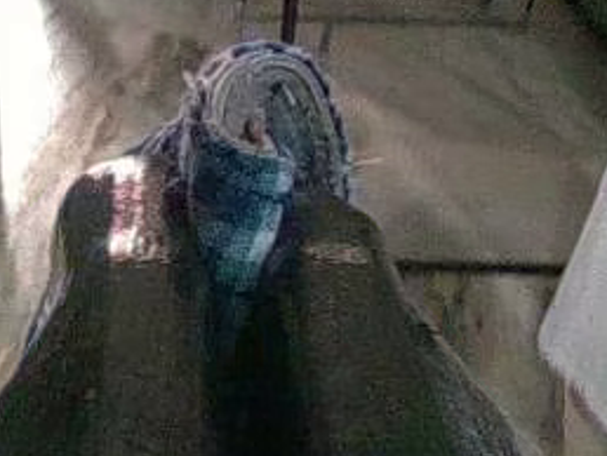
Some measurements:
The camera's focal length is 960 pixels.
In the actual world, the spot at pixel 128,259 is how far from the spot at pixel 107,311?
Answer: About 0.5 centimeters.
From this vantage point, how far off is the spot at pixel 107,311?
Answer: It's roughly 6.8 centimeters from the lens.
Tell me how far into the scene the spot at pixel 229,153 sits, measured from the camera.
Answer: The depth is 7.8 centimeters.
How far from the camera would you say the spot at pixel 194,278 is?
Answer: That's 7.4 centimeters.
